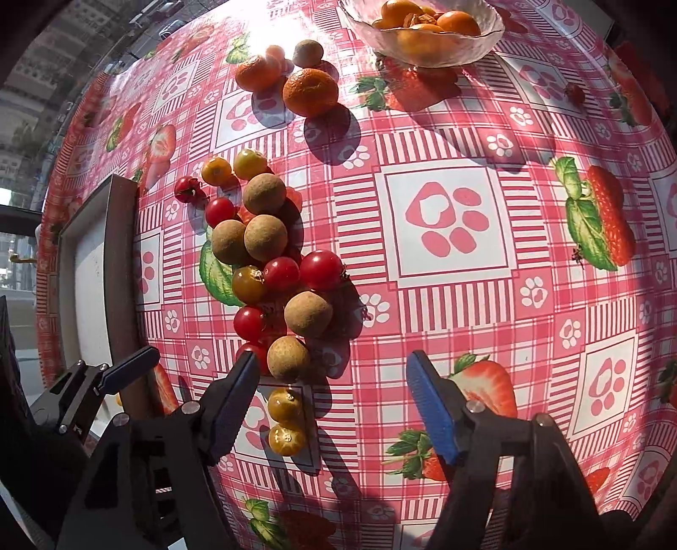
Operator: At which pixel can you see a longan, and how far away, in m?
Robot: (x=289, y=358), 0.126 meters
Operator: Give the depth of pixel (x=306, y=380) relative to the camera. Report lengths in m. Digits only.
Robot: 0.146
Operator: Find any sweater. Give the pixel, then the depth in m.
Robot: Sweater not found.
